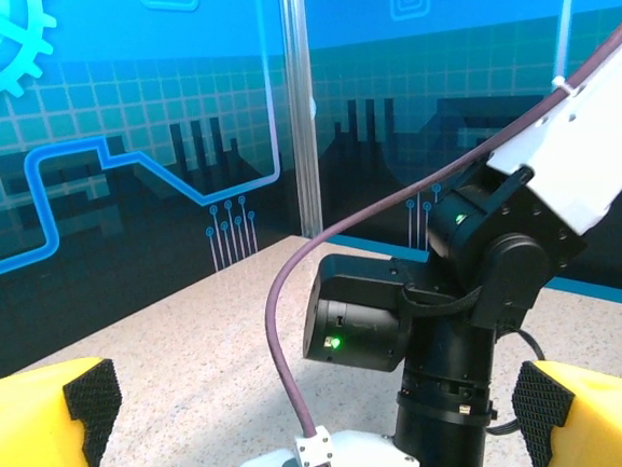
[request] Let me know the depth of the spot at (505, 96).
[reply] 67.8 centimetres
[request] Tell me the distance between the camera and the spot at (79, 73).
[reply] 59.3 centimetres
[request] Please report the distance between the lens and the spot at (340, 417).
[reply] 45.3 centimetres
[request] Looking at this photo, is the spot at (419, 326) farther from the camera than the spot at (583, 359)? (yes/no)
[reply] no
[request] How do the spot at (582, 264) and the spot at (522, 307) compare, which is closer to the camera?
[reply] the spot at (522, 307)
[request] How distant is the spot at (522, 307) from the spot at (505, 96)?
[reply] 55.6 centimetres
